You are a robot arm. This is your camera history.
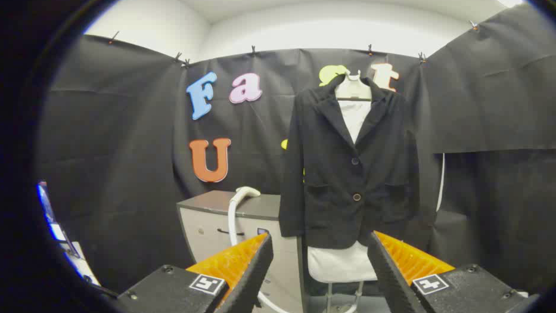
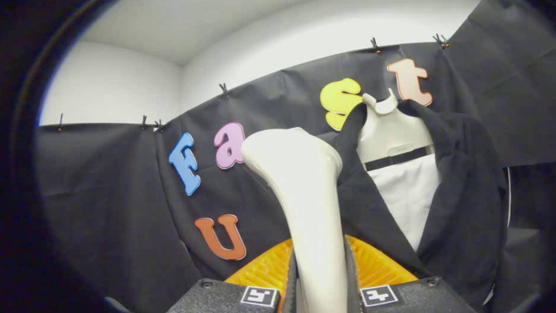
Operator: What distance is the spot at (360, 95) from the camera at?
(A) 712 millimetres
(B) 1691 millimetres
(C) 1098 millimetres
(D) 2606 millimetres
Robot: A
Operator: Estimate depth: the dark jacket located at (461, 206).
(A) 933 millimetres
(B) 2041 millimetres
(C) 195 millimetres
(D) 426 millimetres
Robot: C
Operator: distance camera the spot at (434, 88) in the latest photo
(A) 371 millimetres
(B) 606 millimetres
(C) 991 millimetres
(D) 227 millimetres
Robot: B
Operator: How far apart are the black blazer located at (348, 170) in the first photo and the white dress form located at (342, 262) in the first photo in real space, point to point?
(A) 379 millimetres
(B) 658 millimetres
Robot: A
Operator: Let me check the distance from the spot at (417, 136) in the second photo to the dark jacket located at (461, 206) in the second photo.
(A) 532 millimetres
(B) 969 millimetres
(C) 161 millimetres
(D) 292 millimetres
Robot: C
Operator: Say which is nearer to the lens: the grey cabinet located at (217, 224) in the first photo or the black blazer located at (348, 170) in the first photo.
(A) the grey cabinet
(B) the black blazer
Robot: B
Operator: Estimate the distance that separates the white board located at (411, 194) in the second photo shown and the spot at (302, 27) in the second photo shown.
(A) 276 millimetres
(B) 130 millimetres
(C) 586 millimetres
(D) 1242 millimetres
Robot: D
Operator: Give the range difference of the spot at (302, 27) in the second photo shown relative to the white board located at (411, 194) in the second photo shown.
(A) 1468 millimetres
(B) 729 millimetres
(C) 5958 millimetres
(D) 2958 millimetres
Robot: B
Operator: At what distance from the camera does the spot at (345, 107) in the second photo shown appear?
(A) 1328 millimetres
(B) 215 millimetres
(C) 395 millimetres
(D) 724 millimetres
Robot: D
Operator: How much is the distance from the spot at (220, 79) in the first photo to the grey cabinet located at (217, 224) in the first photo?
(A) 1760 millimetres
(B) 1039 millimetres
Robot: B
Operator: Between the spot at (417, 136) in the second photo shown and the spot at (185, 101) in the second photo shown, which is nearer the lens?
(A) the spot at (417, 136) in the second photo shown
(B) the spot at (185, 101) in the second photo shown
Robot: A
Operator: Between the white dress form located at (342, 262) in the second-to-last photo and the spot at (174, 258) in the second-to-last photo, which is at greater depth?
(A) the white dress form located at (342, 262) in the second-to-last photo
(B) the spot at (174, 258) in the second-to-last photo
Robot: B
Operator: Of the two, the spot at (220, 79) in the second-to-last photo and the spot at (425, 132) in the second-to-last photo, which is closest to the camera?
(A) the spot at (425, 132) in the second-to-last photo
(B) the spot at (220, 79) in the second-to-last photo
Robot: A
